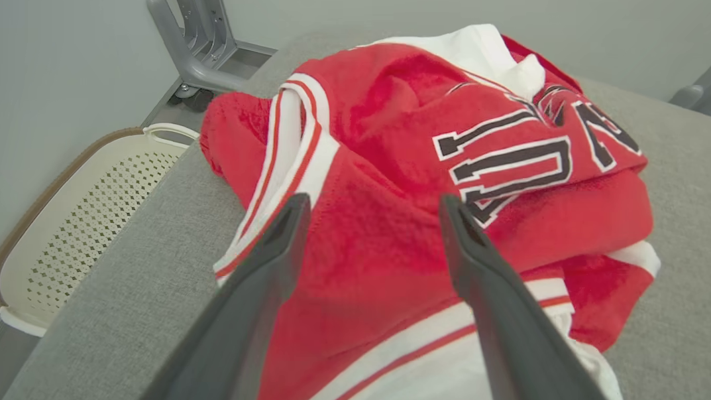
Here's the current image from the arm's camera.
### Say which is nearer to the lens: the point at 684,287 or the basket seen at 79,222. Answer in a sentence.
Of the point at 684,287 and the basket seen at 79,222, the one in front from the camera's view is the point at 684,287.

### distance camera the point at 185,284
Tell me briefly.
The point at 185,284 sits 18.7 cm from the camera.

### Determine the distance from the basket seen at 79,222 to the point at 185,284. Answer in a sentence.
Measured point to point, the basket seen at 79,222 and the point at 185,284 are 43.8 cm apart.

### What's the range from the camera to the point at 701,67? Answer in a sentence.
From where the picture was taken, the point at 701,67 is about 51.4 cm away.

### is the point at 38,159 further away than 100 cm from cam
no

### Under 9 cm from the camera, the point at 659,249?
no

